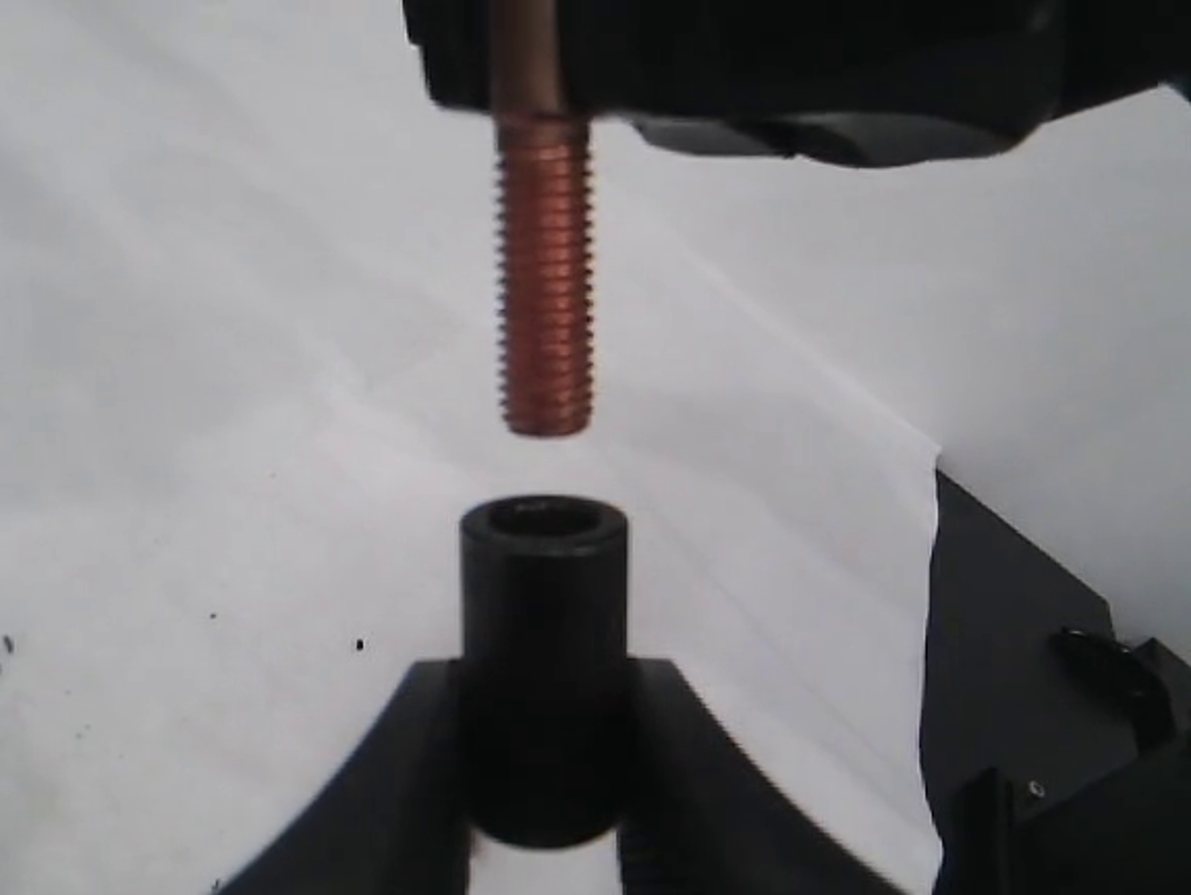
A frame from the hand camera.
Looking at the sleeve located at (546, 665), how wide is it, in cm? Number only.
1.8

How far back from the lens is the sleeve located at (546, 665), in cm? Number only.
10.4

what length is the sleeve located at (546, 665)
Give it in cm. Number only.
3.8

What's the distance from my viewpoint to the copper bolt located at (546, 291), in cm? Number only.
10.1

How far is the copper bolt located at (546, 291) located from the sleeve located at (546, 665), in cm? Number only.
3.8

